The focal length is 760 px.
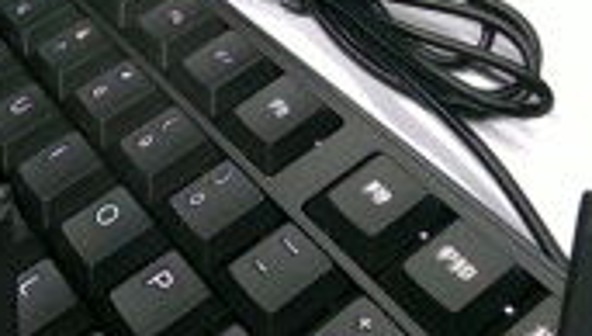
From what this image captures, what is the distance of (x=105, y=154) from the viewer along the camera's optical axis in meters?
0.154

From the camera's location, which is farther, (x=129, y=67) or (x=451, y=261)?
(x=129, y=67)

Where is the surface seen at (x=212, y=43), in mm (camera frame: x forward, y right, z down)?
(164, -18, -27)

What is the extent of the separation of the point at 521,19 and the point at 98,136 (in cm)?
9.8

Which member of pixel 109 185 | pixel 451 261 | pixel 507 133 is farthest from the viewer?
pixel 507 133

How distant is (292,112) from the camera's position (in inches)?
5.87

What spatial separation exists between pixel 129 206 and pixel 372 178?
0.045 meters

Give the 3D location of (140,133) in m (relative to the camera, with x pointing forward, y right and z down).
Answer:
(0.150, -0.032, -0.007)

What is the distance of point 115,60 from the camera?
167 millimetres

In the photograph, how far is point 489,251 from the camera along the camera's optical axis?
12.8 centimetres

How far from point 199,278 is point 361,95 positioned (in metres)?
0.068

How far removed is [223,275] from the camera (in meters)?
0.131

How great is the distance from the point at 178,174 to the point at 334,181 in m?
0.030

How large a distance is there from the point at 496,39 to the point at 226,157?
7.8 centimetres

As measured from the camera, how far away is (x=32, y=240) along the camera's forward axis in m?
0.139

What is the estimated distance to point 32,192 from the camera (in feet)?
0.473

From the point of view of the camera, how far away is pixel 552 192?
0.524 feet

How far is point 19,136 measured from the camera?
15.3 centimetres

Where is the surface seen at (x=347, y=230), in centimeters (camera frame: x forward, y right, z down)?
(13.4, 0.9, 1.1)

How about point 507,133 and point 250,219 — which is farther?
point 507,133

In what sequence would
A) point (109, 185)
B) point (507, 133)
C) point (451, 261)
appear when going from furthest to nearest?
point (507, 133), point (109, 185), point (451, 261)
